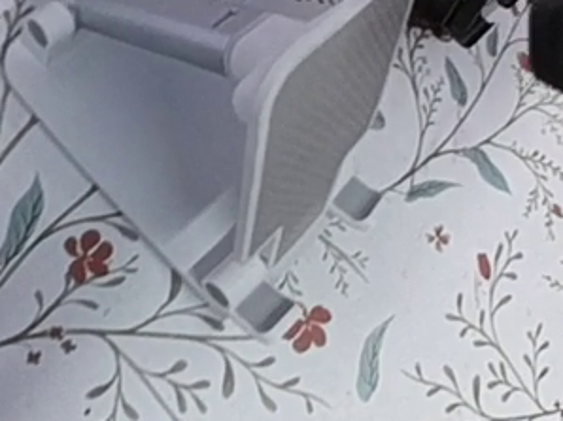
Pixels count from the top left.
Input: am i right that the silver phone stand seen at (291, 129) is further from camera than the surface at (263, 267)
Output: No.
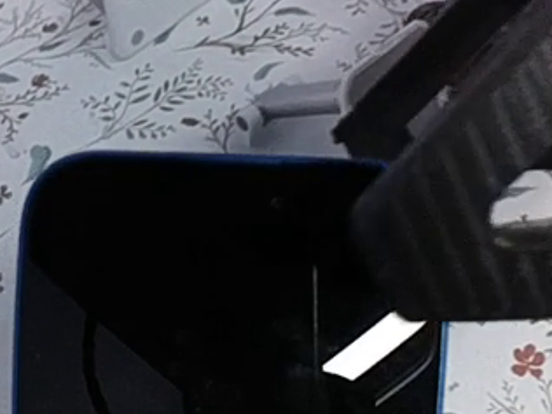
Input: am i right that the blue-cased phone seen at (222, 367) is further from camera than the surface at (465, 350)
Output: No.
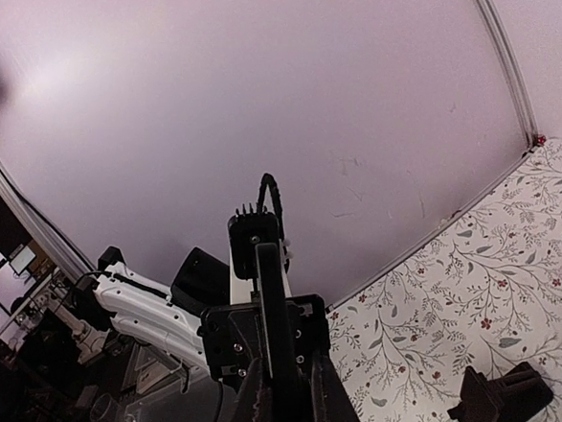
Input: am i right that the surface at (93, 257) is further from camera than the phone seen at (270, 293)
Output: Yes.
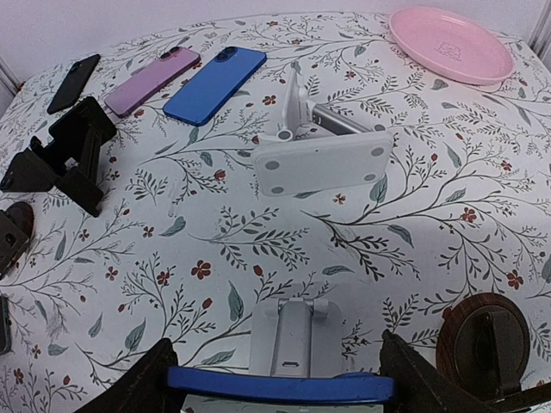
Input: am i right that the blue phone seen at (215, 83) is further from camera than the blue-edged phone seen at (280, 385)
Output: Yes.
